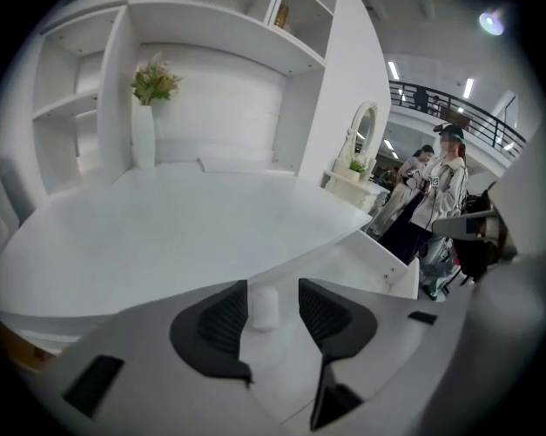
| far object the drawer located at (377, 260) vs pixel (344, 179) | pixel (344, 179) |
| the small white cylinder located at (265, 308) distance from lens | 18.4 centimeters |
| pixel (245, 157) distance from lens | 62.7 centimeters |
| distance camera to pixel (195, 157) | 49.7 centimeters |
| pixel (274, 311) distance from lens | 18.4 centimeters |
